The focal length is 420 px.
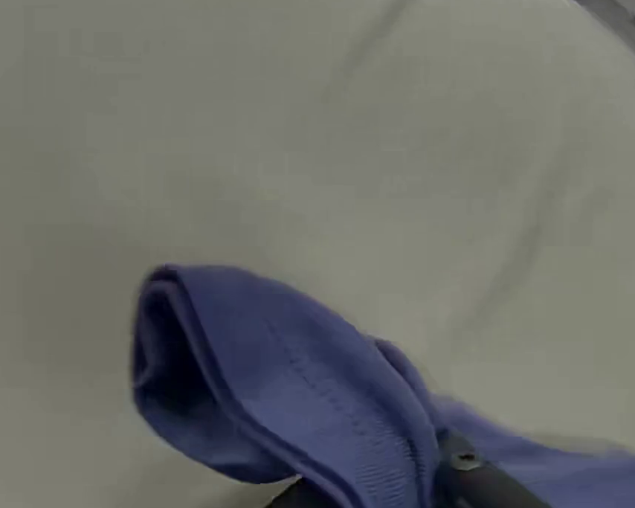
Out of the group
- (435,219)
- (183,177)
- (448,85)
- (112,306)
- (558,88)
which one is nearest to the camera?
(112,306)

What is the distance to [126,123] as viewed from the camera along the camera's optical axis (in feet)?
0.840

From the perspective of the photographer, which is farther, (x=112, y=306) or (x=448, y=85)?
(x=448, y=85)

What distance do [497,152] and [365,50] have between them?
0.530 feet

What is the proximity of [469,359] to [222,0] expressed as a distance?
0.365 metres

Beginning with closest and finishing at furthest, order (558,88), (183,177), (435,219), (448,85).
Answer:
(183,177) → (435,219) → (448,85) → (558,88)

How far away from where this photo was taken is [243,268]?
0.776 ft

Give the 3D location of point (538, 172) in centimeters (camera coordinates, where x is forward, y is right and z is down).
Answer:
(38.5, 22.3, -8.5)

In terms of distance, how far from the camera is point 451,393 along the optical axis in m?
0.240

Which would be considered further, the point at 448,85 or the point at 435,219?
the point at 448,85

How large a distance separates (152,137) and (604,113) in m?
0.653

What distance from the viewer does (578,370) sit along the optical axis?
28.3cm

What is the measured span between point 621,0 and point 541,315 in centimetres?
766.7

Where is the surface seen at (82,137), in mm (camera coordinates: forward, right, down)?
(239, -151, -70)

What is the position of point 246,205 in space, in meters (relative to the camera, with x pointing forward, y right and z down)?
(0.258, -0.044, -0.029)

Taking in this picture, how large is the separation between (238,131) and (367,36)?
0.196 metres

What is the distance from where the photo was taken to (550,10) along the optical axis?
728 millimetres

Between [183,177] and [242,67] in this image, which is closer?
[183,177]

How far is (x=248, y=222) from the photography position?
25.3cm

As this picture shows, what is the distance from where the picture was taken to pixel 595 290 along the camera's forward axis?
0.336 m

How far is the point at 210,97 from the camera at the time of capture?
11.34 inches

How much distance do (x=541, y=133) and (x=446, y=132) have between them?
0.530 feet

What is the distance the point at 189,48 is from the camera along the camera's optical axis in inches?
11.96
